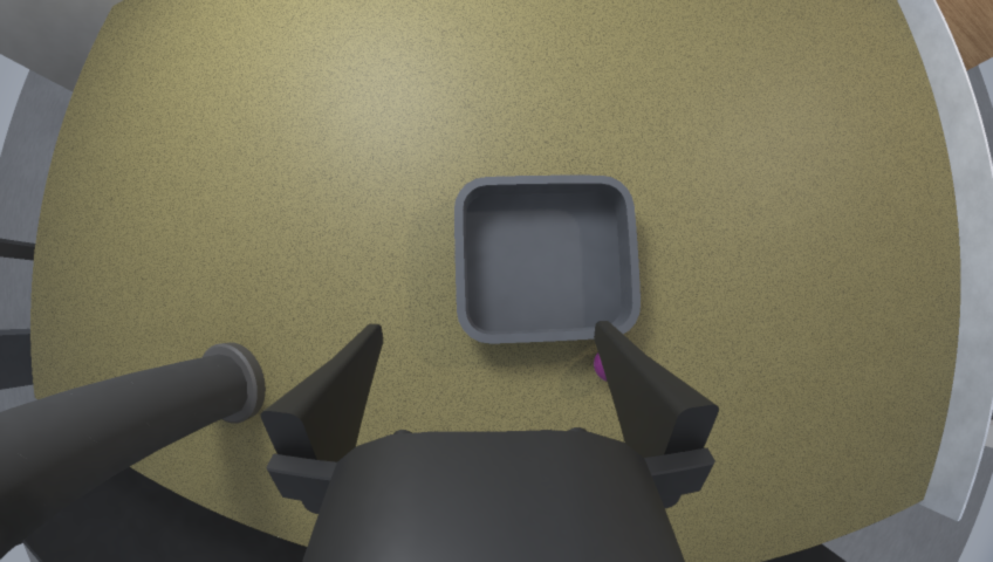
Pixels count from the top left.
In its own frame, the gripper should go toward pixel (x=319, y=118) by 19 centimetres to the left and 10 centimetres up.
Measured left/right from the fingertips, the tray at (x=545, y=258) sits 5 centimetres to the right.
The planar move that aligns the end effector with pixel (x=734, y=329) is 26 centimetres to the right and 11 centimetres down.
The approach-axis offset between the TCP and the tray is 21 centimetres.
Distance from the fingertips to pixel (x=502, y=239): 22 centimetres.
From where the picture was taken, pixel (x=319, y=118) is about 38 centimetres away.
